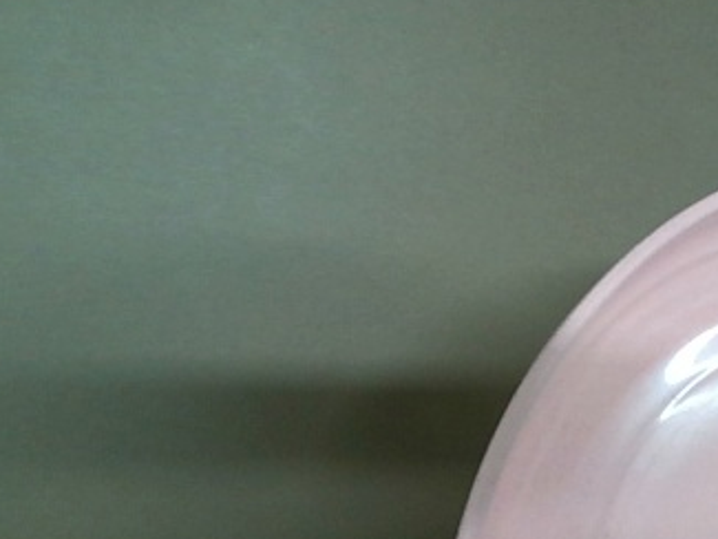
Are the camera and the surface at (237, 1) separated by more than 70 cm?
1: Yes
2: No
2
is the surface at (529, 473) closer than 8 cm to the camera
1: No
2: Yes
1
At what distance from the camera does the surface at (226, 314) appear?
1: 29 cm
2: 19 cm
1
Could you estimate how far the surface at (579, 82) is from the camera?
1: 30 cm
2: 59 cm
1
